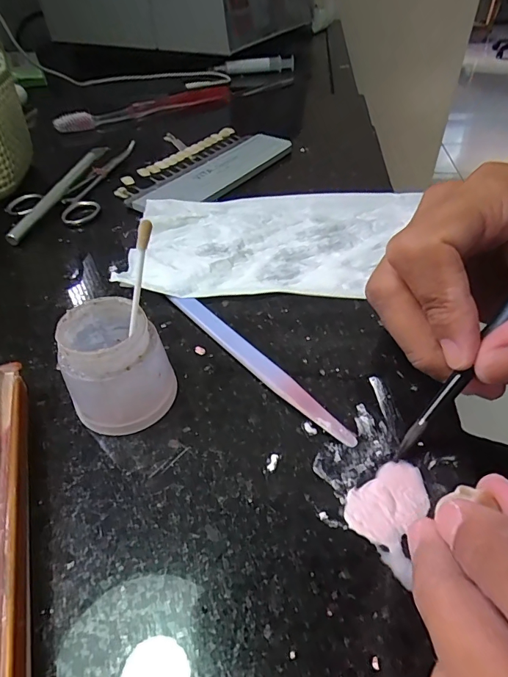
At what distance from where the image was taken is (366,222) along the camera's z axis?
10.12 inches

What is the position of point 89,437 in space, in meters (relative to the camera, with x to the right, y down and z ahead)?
(-0.063, 0.038, 0.157)

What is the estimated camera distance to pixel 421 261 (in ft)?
0.434

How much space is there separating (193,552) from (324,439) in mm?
59

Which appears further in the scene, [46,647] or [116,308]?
[116,308]

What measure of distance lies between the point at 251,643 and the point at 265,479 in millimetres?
46

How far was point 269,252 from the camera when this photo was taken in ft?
0.783

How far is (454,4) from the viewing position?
0.948 meters

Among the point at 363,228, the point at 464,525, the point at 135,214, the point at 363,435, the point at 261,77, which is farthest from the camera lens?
the point at 261,77

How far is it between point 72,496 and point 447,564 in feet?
0.380

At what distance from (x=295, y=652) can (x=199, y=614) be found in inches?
1.08

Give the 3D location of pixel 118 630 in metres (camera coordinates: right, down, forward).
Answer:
(-0.037, 0.080, 0.113)

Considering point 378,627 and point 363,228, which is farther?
point 363,228

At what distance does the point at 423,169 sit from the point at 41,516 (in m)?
1.267

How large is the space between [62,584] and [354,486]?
0.312 feet

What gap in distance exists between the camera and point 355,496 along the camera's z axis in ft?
0.451

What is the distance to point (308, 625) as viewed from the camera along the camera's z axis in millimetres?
113

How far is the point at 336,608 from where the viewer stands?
0.116 m

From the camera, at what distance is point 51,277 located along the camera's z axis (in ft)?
0.759

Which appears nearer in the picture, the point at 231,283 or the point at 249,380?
the point at 249,380

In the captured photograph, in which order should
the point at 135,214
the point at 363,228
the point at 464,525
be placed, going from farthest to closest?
the point at 135,214 > the point at 363,228 > the point at 464,525

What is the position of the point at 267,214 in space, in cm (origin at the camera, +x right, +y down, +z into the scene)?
(0.9, -7.9, 26.5)

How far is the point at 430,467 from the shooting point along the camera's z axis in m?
0.145
